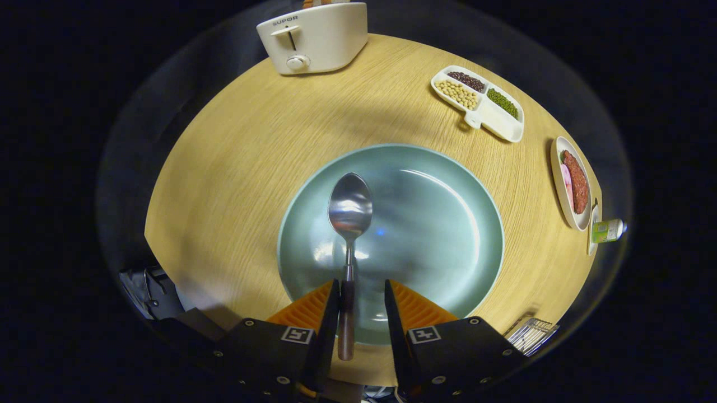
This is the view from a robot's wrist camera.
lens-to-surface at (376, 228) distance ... 177 millimetres
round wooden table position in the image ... (234, 168)
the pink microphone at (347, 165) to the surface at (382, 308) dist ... Pink microphone not found
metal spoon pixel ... (350, 212)
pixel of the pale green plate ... (442, 234)
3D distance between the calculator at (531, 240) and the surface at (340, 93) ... Not found
